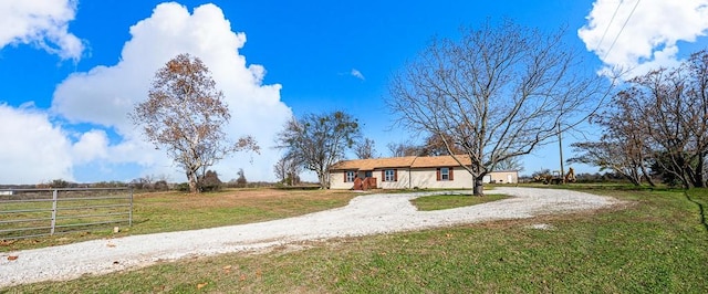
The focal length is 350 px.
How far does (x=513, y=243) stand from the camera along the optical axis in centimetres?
591

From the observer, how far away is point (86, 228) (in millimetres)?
9945

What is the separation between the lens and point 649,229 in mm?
7059

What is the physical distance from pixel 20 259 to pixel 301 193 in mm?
21659

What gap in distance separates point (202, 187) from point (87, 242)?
94.2 feet

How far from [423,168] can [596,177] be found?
86.0 ft

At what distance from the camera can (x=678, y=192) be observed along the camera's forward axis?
18.8m

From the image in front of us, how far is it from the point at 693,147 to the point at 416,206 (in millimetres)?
19610

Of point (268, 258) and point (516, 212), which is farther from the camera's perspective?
point (516, 212)

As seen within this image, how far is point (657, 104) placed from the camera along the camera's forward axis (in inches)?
861

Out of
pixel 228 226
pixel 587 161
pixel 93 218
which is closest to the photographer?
pixel 228 226

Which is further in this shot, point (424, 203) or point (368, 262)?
point (424, 203)

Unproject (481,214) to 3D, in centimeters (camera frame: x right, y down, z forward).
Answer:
(383, 204, 1035)

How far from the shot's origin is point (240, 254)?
18.6 ft

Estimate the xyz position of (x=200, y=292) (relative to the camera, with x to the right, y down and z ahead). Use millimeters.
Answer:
(-1779, 1689, 4012)

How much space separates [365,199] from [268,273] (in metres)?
15.4

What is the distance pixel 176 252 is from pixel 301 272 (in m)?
2.86

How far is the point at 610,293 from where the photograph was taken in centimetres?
389

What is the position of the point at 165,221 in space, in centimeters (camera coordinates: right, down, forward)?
(-605, 239, 1108)

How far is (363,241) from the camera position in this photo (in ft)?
21.1

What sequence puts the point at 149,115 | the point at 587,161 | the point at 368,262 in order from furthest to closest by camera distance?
1. the point at 587,161
2. the point at 149,115
3. the point at 368,262

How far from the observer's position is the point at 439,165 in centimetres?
3400
